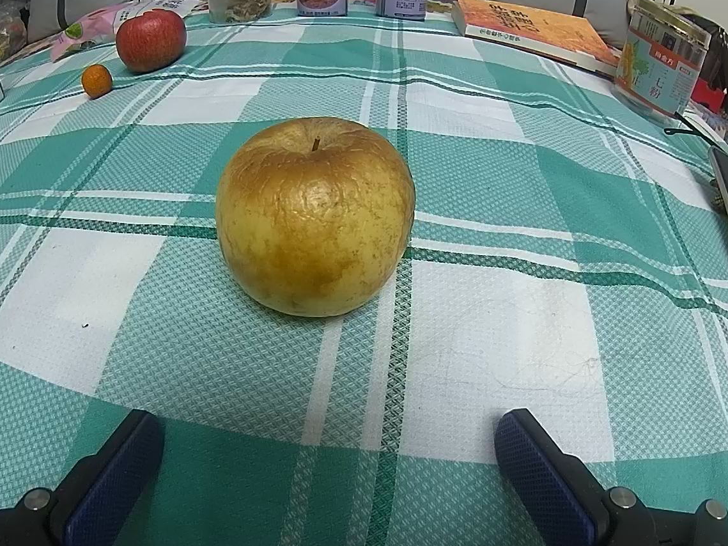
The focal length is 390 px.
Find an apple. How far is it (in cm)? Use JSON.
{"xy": [316, 195], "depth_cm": 10.0}
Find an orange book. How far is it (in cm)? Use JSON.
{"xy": [561, 37], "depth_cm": 33.7}
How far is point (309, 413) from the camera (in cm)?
11.3
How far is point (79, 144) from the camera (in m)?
0.22
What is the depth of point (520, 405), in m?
0.11
